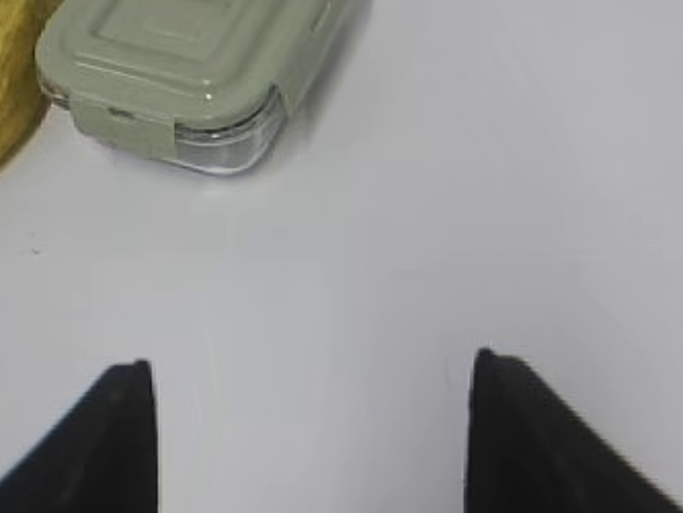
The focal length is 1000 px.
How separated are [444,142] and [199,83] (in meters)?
0.11

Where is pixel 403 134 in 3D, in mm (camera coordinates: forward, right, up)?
(439, 27, 53)

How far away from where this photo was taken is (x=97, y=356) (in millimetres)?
387

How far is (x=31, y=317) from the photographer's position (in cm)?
39.8

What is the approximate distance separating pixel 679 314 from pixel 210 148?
0.19 meters

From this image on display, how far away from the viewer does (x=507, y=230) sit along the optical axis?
40.9 centimetres

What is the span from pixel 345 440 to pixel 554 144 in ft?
0.52

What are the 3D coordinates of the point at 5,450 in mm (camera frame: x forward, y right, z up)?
(368, -123, -71)

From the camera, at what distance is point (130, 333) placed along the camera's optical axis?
39.2 centimetres

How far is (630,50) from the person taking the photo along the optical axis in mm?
458

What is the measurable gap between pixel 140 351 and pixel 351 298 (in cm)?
8.4

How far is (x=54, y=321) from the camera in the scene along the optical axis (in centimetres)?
39.6

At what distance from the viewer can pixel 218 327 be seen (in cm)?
39.2

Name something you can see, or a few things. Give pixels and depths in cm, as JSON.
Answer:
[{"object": "lunch box", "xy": [208, 15], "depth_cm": 40.1}]

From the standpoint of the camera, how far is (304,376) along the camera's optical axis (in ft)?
1.24
